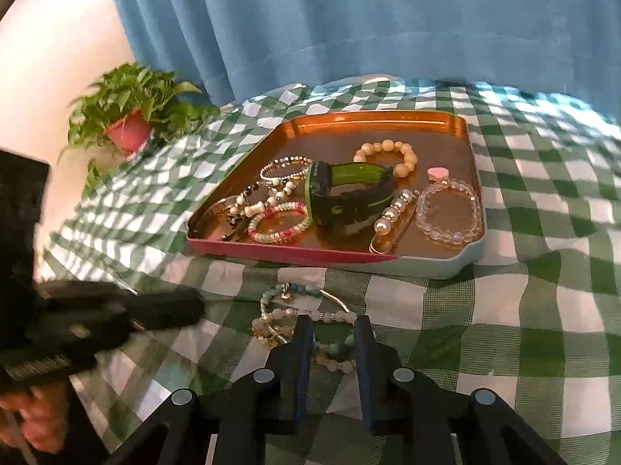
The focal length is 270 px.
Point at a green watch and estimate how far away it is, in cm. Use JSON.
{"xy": [347, 207], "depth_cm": 18.3}
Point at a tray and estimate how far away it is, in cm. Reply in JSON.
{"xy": [438, 136], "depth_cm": 28.1}
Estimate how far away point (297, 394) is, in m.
0.074
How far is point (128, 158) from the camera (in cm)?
53.4
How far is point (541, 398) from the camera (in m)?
0.084
